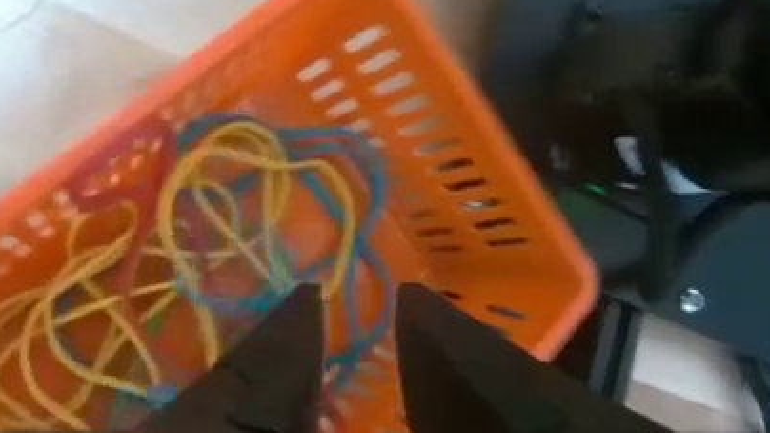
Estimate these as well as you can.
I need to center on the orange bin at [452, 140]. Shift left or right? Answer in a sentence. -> With the gripper as reference, the orange bin at [452, 140] sits to the right.
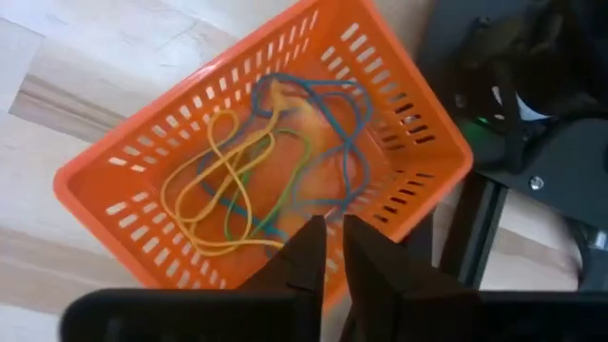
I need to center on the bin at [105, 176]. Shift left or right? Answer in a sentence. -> With the gripper as reference, the bin at [105, 176] sits to the left.
